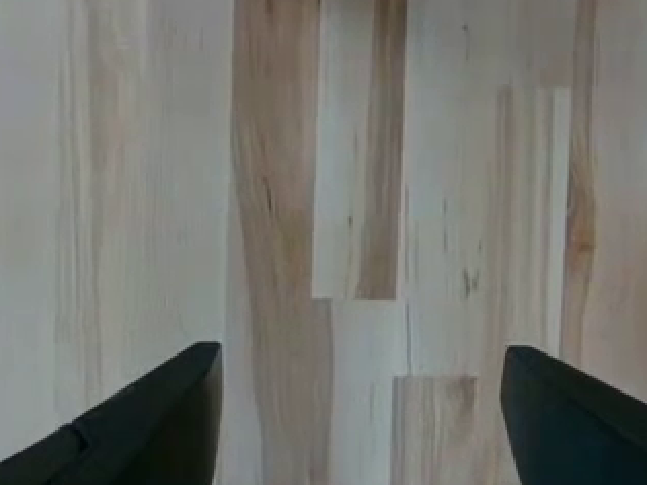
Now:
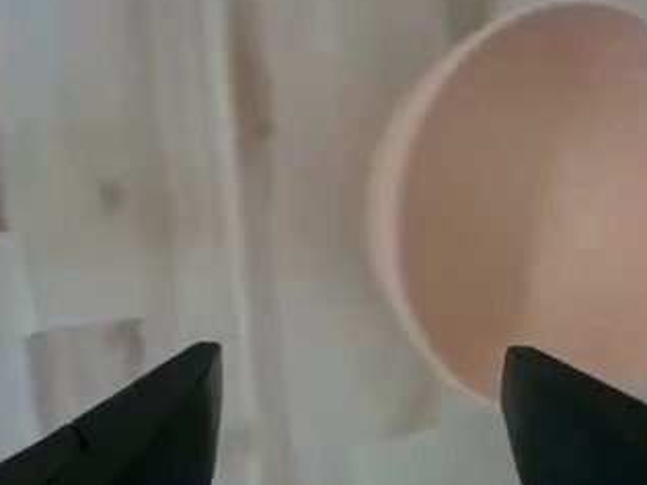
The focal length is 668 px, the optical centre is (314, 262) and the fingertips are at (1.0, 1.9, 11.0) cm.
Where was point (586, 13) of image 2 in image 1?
out of view
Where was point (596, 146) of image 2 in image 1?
out of view
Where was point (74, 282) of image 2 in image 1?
[434, 343]
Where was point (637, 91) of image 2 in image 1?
out of view
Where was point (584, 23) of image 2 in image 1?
out of view
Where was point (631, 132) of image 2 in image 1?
out of view
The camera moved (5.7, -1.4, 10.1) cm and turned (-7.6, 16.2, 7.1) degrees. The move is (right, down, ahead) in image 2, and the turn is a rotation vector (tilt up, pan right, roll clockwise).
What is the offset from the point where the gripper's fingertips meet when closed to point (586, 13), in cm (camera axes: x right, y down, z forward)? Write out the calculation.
Same point in image 1: out of view, so can't triangulate
Depth by eye ≈ 23.3 cm
Right of the camera ≈ 9.6 cm
Down from the camera ≈ -8.8 cm
From the fingertips = (right, down, depth) - fingertips = (9.6, -8.8, 23.3) - (1.0, 1.9, 11.0) = (8.6, -10.7, 12.3) cm
Would closing now pinch that exact spot? no
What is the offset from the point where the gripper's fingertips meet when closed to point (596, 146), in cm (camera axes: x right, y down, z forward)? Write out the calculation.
Same point in image 1: out of view, so can't triangulate
Depth by eye ≈ 30.2 cm
Right of the camera = (x - centre x) * depth / focal length = (596 - 314) * 30.2 / 668 = 12.7 cm
Down from the camera = (y - centre y) * depth / focal length = (146 - 262) * 30.2 / 668 = -5.2 cm
From the fingertips = (right, down, depth) - fingertips = (12.7, -5.2, 30.2) - (1.0, 1.9, 11.0) = (11.7, -7.1, 19.2) cm
Would closing now pinch that exact spot? no
